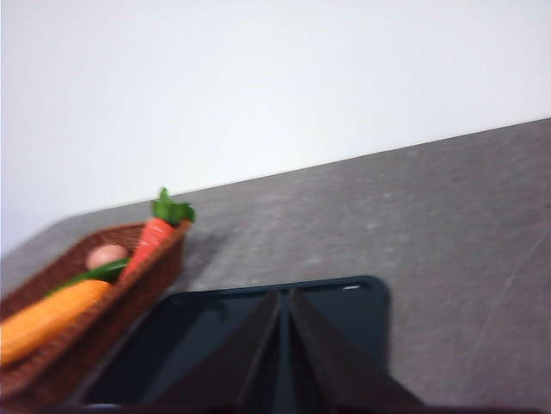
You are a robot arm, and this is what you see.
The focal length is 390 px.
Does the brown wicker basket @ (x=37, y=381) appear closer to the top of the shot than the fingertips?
no
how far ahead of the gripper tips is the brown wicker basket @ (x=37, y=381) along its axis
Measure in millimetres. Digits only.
150
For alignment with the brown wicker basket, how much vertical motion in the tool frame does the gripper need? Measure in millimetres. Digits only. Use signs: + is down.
+187
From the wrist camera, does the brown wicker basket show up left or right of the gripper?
left
